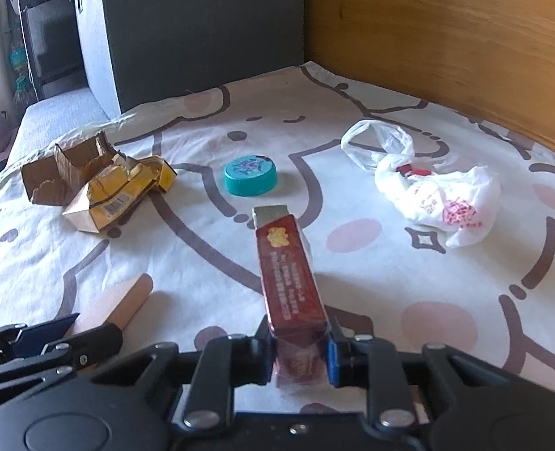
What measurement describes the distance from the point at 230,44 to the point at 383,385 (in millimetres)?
538

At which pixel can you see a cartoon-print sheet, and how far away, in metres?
(384, 288), 0.201 metres

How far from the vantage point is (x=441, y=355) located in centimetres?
7.7

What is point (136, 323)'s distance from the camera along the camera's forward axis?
188mm

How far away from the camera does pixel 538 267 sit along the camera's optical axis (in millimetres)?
197

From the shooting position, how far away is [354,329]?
179 millimetres

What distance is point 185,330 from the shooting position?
0.18 m

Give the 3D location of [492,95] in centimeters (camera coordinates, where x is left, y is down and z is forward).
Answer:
(-27.6, -17.5, 34.6)

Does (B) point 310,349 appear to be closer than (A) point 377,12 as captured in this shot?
Yes

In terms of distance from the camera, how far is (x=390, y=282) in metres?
0.20

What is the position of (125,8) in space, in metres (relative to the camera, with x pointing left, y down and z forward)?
(0.216, -0.300, 0.355)

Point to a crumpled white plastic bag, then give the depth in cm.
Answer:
[434,193], 18.9 cm

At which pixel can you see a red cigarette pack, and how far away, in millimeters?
(290, 278), 128 millimeters

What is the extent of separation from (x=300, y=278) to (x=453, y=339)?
0.11m

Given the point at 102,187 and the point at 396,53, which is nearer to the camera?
the point at 102,187

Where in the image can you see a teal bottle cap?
(250,176)

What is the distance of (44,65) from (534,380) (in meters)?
1.34

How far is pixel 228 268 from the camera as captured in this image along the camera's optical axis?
22.3cm

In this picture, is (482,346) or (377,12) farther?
(377,12)

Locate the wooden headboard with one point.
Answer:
[497,29]

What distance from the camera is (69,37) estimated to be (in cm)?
82.5

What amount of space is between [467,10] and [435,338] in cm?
40.6
